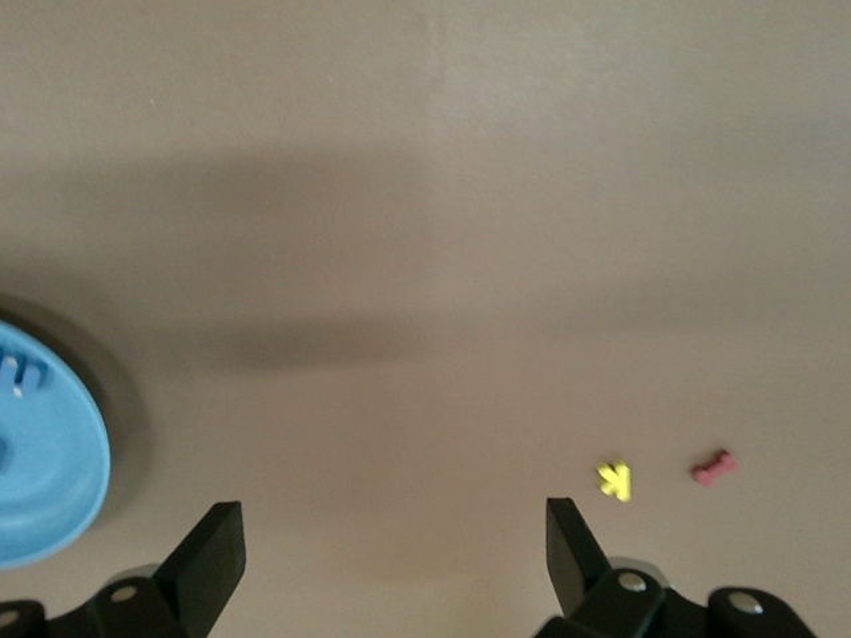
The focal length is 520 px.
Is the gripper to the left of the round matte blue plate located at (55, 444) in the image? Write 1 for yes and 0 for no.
0
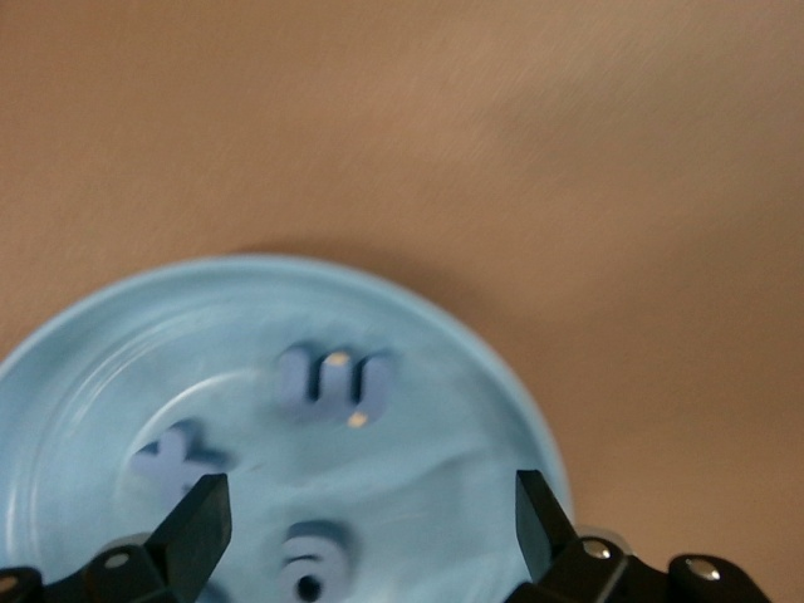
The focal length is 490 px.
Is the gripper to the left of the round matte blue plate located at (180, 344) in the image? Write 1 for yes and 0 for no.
0
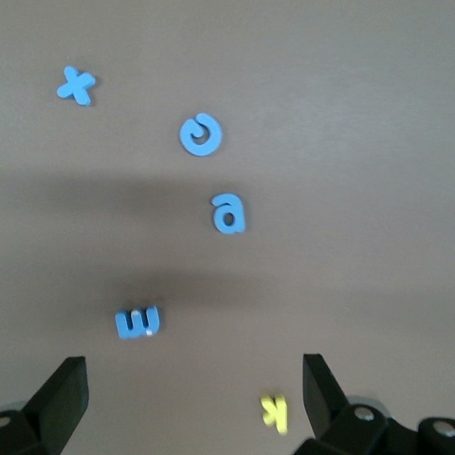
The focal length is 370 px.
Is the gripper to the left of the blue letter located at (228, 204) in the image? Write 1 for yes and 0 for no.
1
